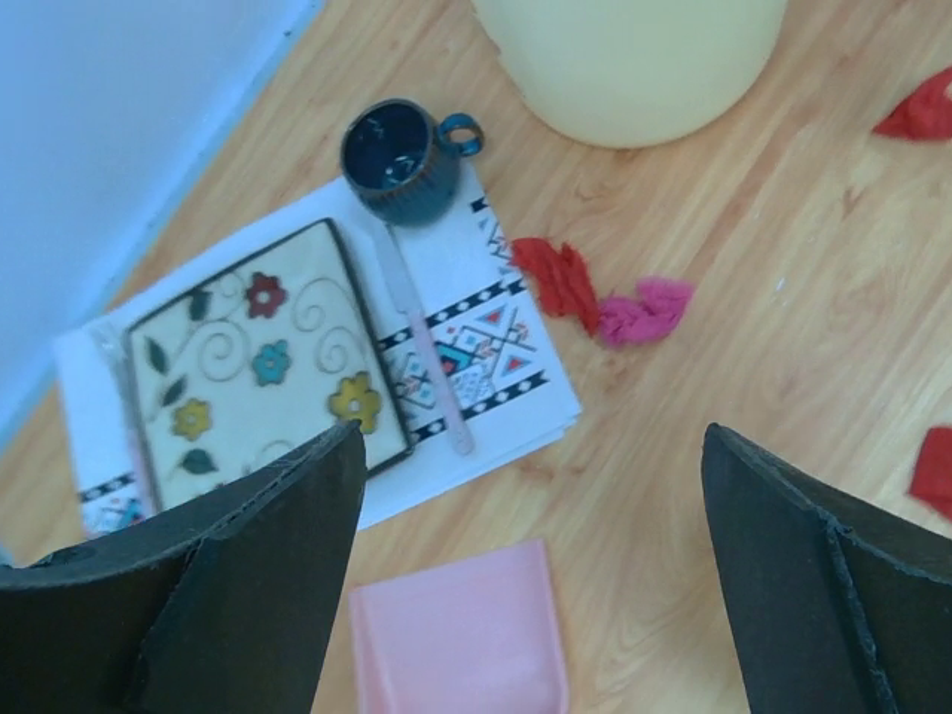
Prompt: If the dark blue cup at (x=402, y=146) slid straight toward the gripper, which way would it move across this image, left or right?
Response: right

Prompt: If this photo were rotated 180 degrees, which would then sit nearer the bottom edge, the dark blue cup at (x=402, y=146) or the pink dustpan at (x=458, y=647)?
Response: the dark blue cup

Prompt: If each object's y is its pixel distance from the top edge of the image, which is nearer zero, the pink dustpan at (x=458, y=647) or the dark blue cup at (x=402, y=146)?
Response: the dark blue cup

